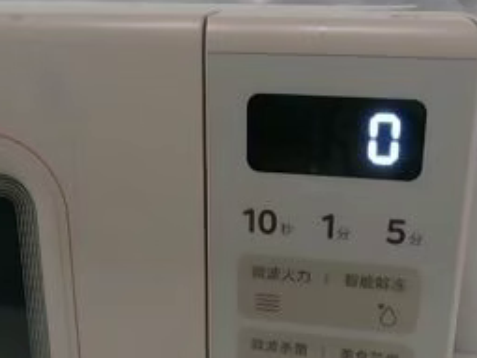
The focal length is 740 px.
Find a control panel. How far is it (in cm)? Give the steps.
Position in the image: (335, 353)
Edge pixels: (210, 332), (451, 332)
Size in pixels = 451 - 210 = 241 px
True size: about 7.9 cm
Depth = focal length * true size / size in pixels = 740 * 7.9 / 241 = 24.3 cm
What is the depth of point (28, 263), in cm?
26.6
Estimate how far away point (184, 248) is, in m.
0.245
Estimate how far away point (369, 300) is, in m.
0.235
